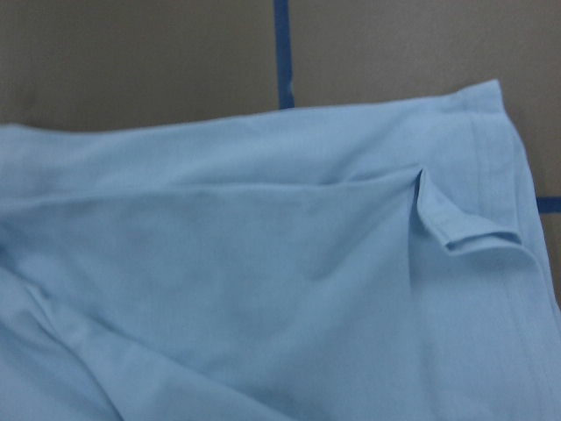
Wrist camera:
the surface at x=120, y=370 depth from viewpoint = 0.231 meters
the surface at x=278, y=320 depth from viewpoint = 0.229 meters
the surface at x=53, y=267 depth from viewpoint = 0.246 meters
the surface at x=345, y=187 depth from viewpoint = 0.241 meters
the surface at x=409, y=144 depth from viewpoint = 0.242 meters
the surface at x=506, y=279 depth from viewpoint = 0.223 meters
